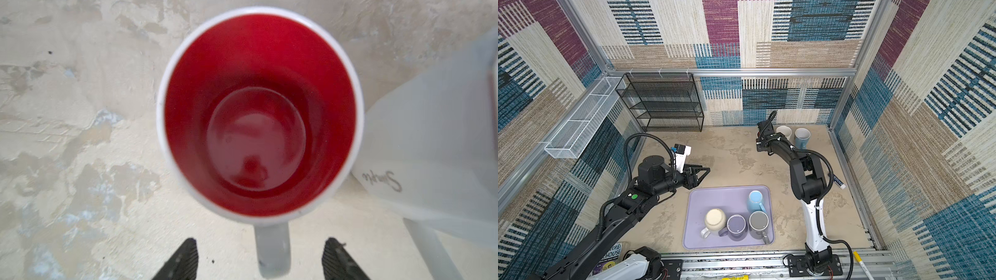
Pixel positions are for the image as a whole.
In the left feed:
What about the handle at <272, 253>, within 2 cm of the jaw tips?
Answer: Yep
